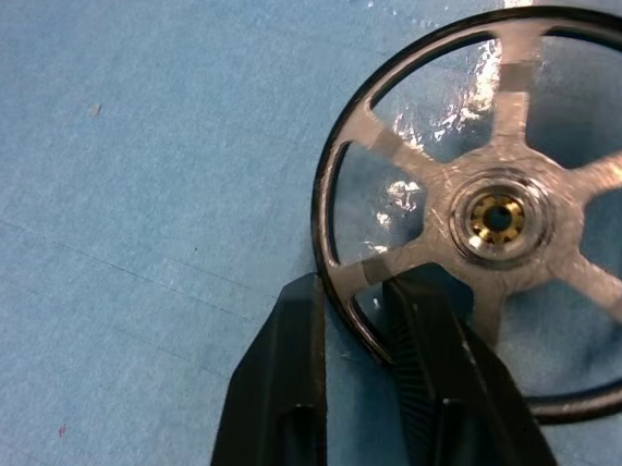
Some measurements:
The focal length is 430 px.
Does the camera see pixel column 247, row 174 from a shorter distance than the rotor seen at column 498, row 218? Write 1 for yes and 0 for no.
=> 0
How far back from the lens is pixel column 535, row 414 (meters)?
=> Somewhere near 0.097 meters.
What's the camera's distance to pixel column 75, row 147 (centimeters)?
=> Roughly 14.2 centimeters from the viewpoint.
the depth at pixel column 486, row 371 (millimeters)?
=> Its depth is about 67 millimeters.
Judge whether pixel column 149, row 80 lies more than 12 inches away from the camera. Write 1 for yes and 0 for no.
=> 0
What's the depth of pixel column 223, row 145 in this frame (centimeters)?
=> Estimated at 13.4 centimeters.
